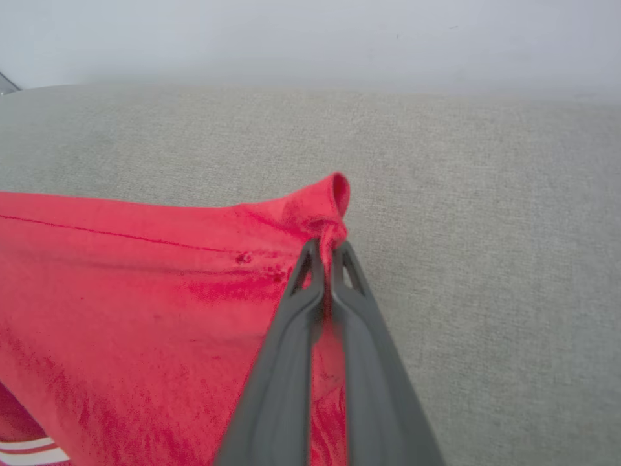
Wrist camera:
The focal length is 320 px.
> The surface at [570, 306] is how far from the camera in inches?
7.4 inches
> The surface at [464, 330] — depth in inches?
7.6 inches
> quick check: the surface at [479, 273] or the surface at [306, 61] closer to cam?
the surface at [479, 273]
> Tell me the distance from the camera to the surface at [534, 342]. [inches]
7.2 inches
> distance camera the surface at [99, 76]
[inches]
26.2 inches
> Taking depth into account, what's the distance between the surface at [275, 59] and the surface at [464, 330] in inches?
19.3 inches
